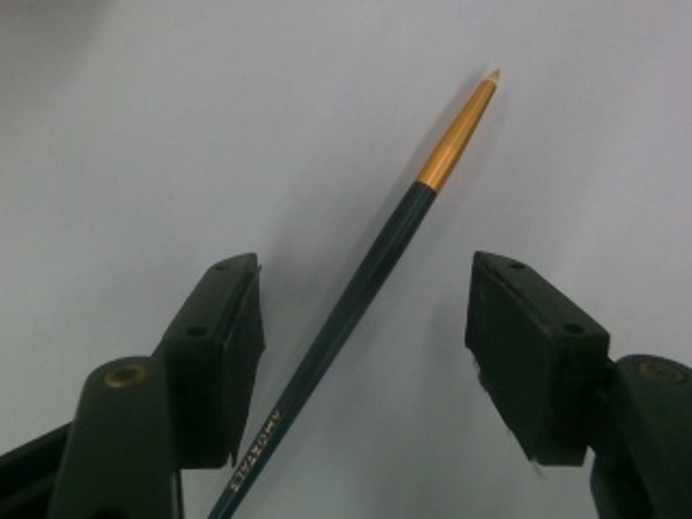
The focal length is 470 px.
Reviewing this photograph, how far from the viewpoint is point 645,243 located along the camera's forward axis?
0.477 ft

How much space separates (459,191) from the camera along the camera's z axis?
136 mm

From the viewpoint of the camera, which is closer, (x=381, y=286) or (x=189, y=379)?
(x=189, y=379)

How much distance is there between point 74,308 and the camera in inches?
4.69

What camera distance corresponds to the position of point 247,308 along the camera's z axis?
0.086 metres

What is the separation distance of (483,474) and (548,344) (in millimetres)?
82

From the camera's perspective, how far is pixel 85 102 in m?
0.120

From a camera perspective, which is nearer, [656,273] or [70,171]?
[70,171]

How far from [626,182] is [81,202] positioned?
156mm

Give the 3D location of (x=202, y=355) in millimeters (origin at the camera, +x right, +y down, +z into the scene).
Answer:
(-21, 14, 67)

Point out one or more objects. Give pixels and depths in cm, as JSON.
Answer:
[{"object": "dark green pencil", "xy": [450, 152], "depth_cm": 12.8}]

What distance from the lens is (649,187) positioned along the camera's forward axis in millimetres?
146

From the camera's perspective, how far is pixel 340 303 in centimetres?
12.6

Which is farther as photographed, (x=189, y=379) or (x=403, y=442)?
(x=403, y=442)

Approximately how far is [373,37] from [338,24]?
0.010 metres

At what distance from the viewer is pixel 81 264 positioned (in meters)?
0.119

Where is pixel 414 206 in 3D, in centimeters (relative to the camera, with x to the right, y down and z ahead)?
(1.8, -1.4, 12.7)

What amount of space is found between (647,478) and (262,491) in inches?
3.90
